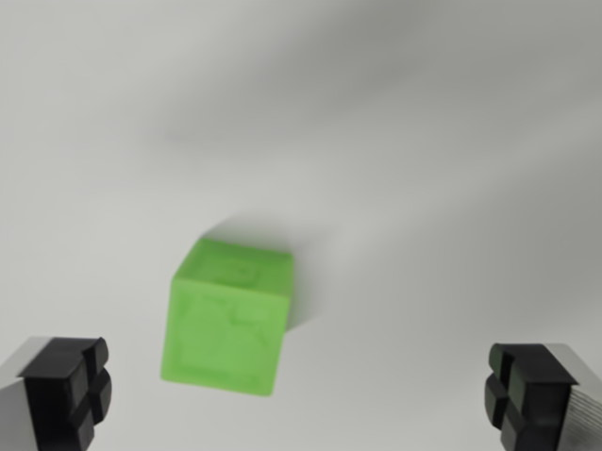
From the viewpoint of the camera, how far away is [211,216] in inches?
10.42

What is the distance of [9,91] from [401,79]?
0.199 m

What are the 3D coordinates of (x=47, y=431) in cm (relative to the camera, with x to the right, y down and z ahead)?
(-4.8, 3.9, 9.1)

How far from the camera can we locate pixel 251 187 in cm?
25.9

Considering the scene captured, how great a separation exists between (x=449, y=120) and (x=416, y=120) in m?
0.017

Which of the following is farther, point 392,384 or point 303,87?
point 392,384

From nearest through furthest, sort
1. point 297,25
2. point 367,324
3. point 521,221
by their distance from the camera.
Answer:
point 297,25 → point 521,221 → point 367,324

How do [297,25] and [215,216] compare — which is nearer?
[297,25]

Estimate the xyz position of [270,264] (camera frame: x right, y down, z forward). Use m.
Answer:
(-0.016, 0.021, 0.255)

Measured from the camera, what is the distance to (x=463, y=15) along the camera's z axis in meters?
0.230

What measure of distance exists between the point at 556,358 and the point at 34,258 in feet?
0.887

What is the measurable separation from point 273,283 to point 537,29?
17.7 centimetres

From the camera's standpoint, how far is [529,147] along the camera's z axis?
248 mm

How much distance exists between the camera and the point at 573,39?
0.231 m

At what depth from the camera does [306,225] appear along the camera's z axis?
26.5cm

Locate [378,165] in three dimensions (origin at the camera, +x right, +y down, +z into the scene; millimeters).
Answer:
(41, -32, 253)

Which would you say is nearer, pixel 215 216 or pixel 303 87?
pixel 303 87

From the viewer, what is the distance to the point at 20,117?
251 mm

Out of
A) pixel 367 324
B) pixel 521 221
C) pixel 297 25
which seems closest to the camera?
pixel 297 25

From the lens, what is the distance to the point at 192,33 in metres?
0.236

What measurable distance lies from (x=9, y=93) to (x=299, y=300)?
0.187 m

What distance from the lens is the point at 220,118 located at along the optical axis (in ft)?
0.815

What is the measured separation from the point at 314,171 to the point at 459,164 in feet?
0.250
